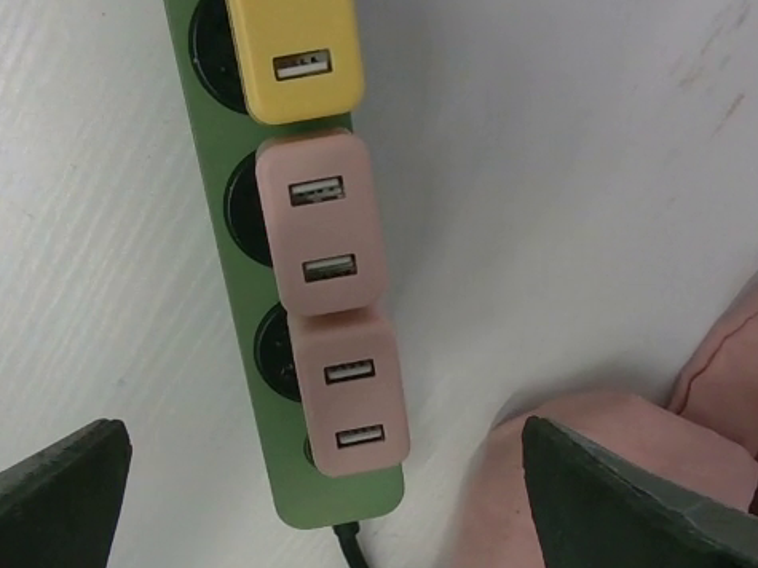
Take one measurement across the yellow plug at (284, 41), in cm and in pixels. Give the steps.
Real size ≈ 2.6 cm
Edges: (236, 48), (356, 33)
Size in the image = √((356 − 236)² + (48 − 33)²) = 121 px
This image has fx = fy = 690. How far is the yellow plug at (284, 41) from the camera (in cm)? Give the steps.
Distance = focal length × real size ÷ size in the image = 690 × 2.6 ÷ 121 = 14.8 cm
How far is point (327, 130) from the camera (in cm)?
16.1
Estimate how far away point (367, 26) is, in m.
0.216
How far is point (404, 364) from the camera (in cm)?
25.4
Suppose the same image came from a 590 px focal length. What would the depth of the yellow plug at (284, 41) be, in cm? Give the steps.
Distance = focal length × real size ÷ size in the image = 590 × 2.6 ÷ 121 = 12.7 cm
